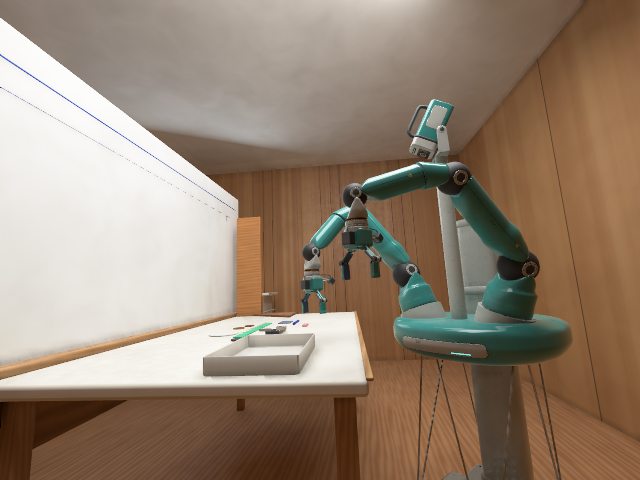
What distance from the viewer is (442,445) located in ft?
5.846

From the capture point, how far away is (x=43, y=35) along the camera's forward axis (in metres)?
1.989

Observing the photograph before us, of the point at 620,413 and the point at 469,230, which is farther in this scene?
the point at 620,413

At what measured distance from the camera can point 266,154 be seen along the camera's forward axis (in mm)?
3886

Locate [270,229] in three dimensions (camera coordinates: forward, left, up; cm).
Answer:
(425.3, 70.5, 14.9)

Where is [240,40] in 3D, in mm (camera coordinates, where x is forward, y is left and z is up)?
(2100, 559, 1402)

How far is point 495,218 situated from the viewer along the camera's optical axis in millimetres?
834

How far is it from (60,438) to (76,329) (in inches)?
65.99

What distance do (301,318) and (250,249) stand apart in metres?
0.839

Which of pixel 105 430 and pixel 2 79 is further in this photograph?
pixel 105 430

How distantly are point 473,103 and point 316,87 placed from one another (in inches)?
62.81

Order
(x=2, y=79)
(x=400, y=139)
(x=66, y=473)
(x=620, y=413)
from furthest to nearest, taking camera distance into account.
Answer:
(x=400, y=139), (x=620, y=413), (x=66, y=473), (x=2, y=79)

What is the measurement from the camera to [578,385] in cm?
217.3

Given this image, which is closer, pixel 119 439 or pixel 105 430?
pixel 119 439

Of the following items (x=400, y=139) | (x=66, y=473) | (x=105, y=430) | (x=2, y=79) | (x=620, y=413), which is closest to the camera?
(x=2, y=79)

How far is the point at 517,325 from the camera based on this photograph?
0.827 meters

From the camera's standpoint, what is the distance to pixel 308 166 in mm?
4330

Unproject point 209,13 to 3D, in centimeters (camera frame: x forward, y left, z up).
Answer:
(188.6, 69.8, 143.0)

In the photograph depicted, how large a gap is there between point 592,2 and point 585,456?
2.674m

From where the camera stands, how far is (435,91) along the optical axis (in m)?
2.759

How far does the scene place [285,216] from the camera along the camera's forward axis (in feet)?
13.977

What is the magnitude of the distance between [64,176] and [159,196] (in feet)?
1.882

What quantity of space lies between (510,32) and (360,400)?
3050 mm
